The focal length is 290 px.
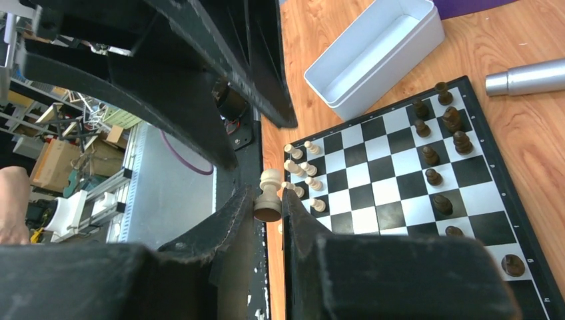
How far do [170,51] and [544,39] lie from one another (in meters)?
0.411

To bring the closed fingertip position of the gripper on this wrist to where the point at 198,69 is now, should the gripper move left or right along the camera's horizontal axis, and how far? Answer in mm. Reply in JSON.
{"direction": "left", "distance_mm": 52}

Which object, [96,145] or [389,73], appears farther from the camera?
[96,145]

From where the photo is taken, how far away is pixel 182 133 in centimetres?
17.0

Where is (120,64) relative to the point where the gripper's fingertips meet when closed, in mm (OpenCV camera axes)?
(-85, -72, 13)

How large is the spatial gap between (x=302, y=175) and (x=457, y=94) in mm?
236

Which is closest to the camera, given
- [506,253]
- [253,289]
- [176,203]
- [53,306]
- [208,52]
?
[53,306]

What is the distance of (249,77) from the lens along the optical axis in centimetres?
13.7

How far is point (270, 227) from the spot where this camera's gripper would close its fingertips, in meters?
0.340

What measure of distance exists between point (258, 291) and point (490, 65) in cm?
44.8

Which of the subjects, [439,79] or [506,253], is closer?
[506,253]

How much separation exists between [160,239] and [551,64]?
720 millimetres

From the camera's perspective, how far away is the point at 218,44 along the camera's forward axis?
0.128 meters

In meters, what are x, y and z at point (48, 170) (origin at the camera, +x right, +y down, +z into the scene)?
(-2.424, 0.125, 2.964)

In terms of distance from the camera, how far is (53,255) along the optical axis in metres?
0.032

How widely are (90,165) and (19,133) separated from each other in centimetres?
173.2

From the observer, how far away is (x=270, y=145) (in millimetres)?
547

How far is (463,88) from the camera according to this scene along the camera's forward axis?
34.9 centimetres

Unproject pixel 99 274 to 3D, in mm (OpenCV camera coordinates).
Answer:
(-22, 14, 34)

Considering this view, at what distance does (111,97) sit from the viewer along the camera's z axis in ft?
0.527

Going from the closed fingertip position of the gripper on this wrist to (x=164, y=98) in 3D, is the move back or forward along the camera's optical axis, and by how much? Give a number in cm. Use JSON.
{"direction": "forward", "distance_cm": 2.3}

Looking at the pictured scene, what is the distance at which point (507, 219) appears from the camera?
277mm

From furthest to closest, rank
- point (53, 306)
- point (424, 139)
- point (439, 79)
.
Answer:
point (439, 79)
point (424, 139)
point (53, 306)

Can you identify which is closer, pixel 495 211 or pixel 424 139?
pixel 495 211

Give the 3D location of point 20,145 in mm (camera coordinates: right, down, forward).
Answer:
(-3293, -162, 3602)

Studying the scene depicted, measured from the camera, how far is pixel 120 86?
15.6cm

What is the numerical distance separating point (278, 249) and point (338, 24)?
0.435 m
